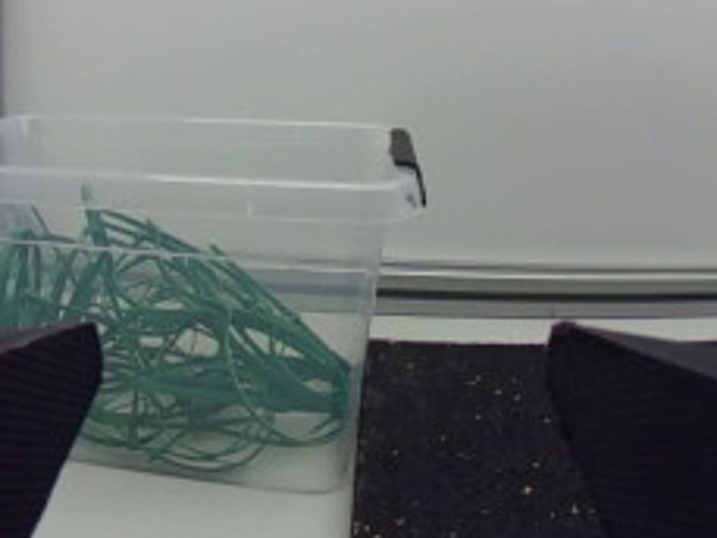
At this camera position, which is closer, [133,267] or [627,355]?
[627,355]

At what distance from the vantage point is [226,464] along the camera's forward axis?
37.0 centimetres

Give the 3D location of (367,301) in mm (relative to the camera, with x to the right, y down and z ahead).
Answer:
(4, 15, 325)

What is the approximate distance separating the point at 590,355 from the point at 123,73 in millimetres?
598

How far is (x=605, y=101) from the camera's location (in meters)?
0.603

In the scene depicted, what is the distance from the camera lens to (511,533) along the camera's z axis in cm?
32.9

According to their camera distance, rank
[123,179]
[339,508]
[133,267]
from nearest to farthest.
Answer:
[123,179] < [133,267] < [339,508]

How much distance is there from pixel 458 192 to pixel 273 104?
18.4cm

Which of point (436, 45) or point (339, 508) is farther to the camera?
point (436, 45)

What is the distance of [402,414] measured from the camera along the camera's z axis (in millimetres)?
436

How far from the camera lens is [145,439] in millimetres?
364

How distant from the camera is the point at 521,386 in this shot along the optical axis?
47.0 cm

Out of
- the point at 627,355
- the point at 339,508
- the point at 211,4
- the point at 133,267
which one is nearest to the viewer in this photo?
the point at 627,355

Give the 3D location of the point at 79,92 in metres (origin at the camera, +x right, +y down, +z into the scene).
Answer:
(-0.262, -0.161, 0.614)

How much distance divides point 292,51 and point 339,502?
1.287 feet

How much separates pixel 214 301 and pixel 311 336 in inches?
1.89

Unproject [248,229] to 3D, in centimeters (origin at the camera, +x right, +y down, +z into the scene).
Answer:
(-4.8, -1.7, 30.8)

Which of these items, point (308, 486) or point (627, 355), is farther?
point (308, 486)

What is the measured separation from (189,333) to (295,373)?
5.5 cm

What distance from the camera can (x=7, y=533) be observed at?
0.079m

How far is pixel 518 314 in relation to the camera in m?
0.613

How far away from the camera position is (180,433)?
1.183 ft

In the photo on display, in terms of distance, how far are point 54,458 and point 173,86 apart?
0.566 m
